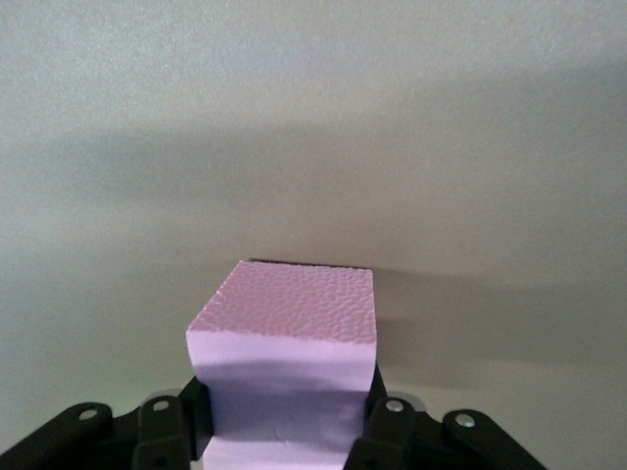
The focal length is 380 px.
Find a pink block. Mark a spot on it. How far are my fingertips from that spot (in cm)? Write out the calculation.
Where the fingertips would meet: at (292, 382), depth ≈ 16.4 cm
Pink block: at (281, 343), depth ≈ 11.6 cm
Forward = object depth − fingertip depth = 11.6 − 16.4 = -4.8 cm
Right of the fingertips ≈ 0.0 cm
Down from the fingertips ≈ -3.1 cm
Distance = √(forward² + right² + down²) = √((-4.8)² + 0.0² + (-3.1)²) = 5.7 cm
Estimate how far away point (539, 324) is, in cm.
16.5
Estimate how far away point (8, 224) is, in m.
0.190
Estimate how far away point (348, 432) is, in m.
0.126
